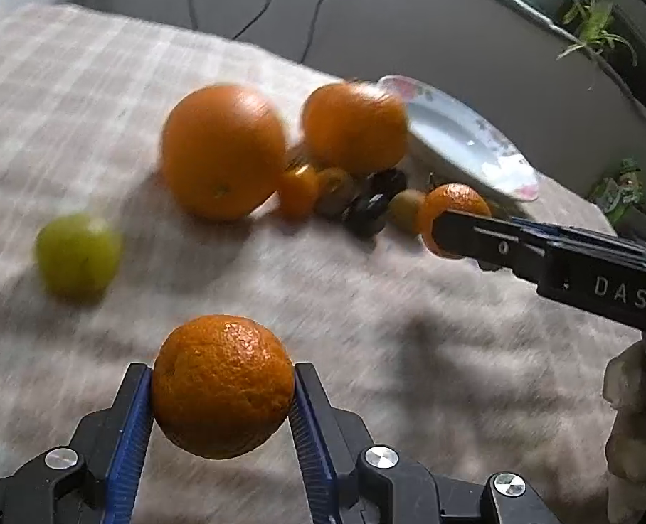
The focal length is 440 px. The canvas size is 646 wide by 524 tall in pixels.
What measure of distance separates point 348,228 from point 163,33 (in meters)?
0.267

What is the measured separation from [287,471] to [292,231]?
12.7 centimetres

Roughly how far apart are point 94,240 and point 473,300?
0.217 m

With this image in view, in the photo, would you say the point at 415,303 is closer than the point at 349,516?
No

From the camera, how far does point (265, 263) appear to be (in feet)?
0.682

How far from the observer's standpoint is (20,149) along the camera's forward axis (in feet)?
0.608

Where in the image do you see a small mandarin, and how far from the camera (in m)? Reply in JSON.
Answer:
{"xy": [223, 383], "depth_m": 0.097}

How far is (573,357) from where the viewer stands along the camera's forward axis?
0.277m

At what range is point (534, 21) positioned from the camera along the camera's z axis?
0.661 m

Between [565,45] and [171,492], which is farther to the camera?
[565,45]

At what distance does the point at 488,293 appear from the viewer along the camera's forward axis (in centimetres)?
27.9

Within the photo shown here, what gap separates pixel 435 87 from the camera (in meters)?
0.749

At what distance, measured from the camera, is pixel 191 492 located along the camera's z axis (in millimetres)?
125

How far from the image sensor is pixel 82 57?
0.273 meters

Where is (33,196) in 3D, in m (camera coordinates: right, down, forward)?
(-0.133, -0.032, 0.170)

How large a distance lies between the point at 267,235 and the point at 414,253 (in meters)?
0.099

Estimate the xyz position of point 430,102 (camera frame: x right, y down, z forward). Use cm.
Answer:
(12.0, -16.5, 43.5)

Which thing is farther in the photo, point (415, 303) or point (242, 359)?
point (415, 303)
